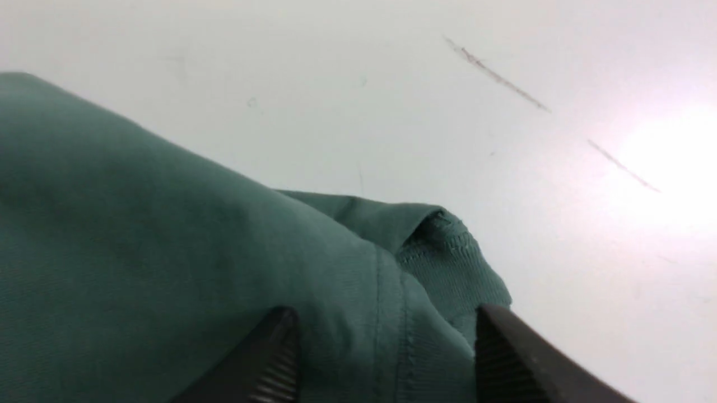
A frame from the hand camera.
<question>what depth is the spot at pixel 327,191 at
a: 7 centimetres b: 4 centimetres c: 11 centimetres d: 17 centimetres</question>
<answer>d</answer>
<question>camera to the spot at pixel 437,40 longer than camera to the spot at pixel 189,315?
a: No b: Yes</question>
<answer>b</answer>
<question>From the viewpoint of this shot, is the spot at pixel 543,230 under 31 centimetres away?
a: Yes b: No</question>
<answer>a</answer>
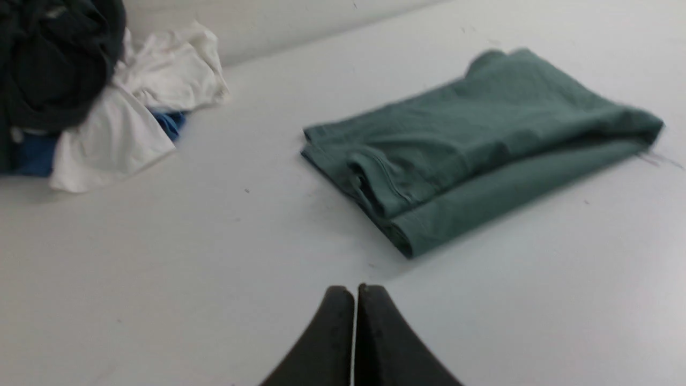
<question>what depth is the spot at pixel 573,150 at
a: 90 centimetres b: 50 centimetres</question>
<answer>b</answer>
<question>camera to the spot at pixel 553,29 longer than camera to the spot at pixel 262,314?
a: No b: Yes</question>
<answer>b</answer>
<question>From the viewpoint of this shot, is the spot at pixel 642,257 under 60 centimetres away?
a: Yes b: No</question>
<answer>a</answer>
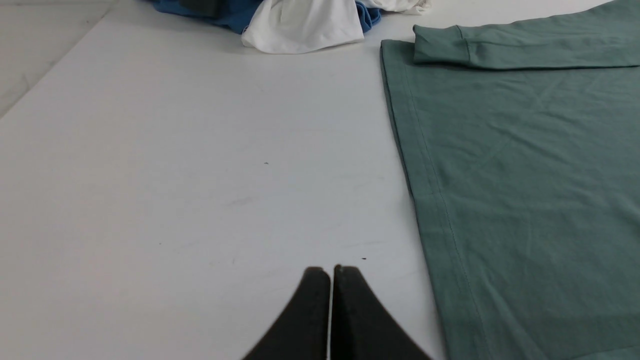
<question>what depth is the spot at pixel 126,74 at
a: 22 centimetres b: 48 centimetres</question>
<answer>b</answer>
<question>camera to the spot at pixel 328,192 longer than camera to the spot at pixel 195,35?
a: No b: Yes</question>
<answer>a</answer>
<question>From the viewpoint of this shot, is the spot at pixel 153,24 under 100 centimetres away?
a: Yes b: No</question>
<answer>a</answer>
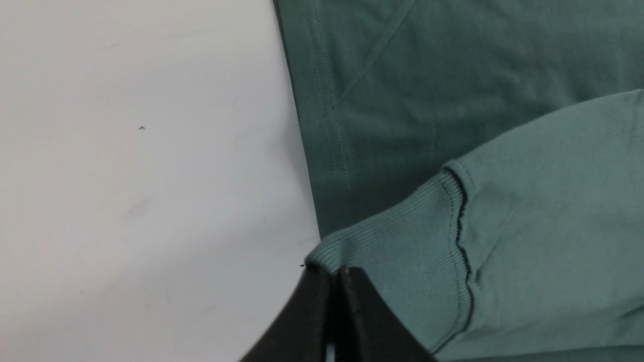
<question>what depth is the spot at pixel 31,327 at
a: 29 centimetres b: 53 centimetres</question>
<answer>a</answer>
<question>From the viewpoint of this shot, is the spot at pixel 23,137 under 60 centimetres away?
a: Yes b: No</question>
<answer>a</answer>
